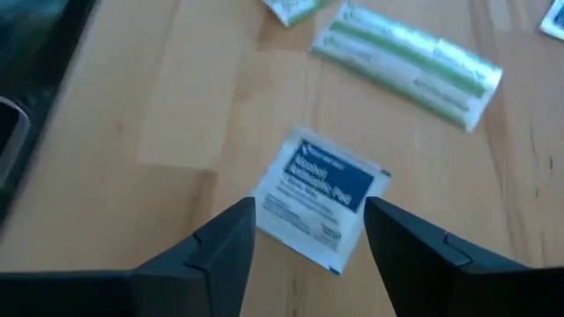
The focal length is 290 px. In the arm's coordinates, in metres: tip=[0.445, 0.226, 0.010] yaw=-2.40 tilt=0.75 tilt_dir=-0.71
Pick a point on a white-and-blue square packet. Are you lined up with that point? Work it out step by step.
White-and-blue square packet: at (316, 198)
Where the gripper would land if lowered straight down: (316, 213)
Error right in the image ~ 0.000 m
Error up in the image ~ 0.006 m
Image right, in the arm's axes = (cos(yaw), sin(yaw)) = (cos(-2.40), sin(-2.40)) = (-0.737, -0.675)
Image up, in the arm's axes = (-sin(yaw), cos(yaw)) = (0.675, -0.737)
Move = error right * image right + error up * image up = 0.000 * (-0.737, -0.675) + 0.006 * (0.675, -0.737) = (0.004, -0.004) m
New position = tip + move = (0.445, 0.226) + (0.004, -0.004) = (0.449, 0.222) m
Distance to move = sqrt(0.004**2 + (-0.004)**2) = 0.006 m
Lined up (within 0.02 m)? 0.006 < 0.02, so yes
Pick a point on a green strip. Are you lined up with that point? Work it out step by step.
Green strip: at (411, 58)
Where the gripper would land if lowered straight down: (316, 213)
Error right in the image ~ 0.050 m
Error up in the image ~ 0.076 m
Image right, in the arm's axes = (cos(yaw), sin(yaw)) = (cos(-2.40), sin(-2.40)) = (-0.737, -0.675)
Image up, in the arm's axes = (-sin(yaw), cos(yaw)) = (0.675, -0.737)
Move = error right * image right + error up * image up = 0.050 * (-0.737, -0.675) + 0.076 * (0.675, -0.737) = (0.014, -0.090) m
New position = tip + move = (0.445, 0.226) + (0.014, -0.090) = (0.459, 0.136) m
Distance to move = sqrt(0.014**2 + (-0.090)**2) = 0.091 m
Lined up (within 0.02 m)? 0.091 >= 0.02, so no
